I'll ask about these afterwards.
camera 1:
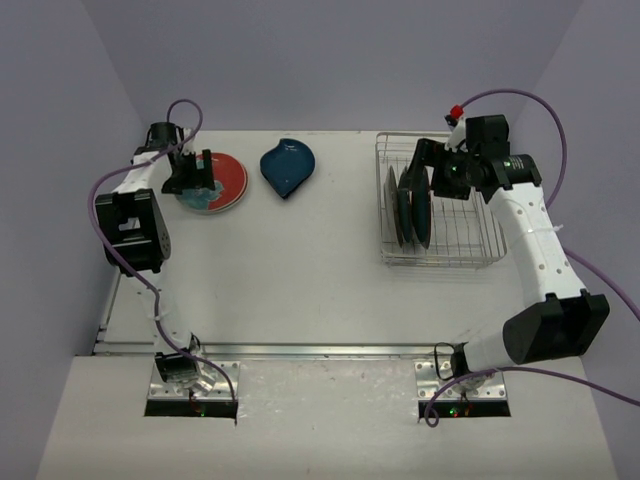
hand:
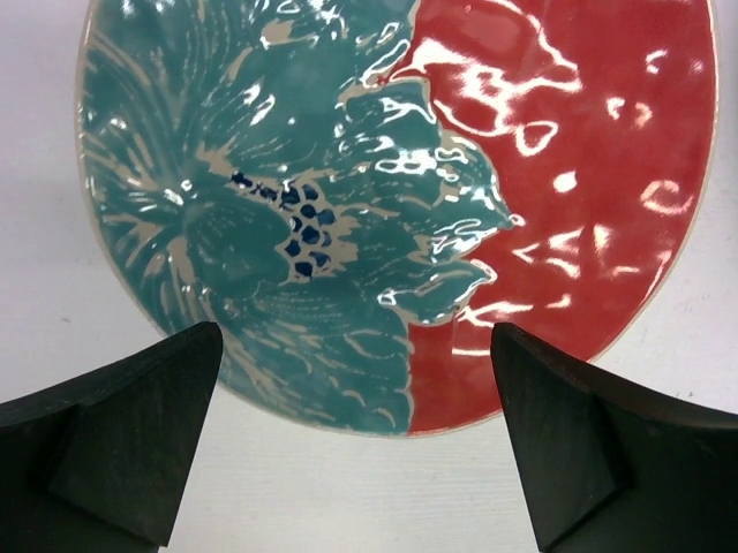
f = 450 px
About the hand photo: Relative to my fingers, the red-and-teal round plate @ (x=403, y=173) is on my right.
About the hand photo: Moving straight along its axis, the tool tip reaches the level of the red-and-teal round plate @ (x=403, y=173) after 0.052 m.
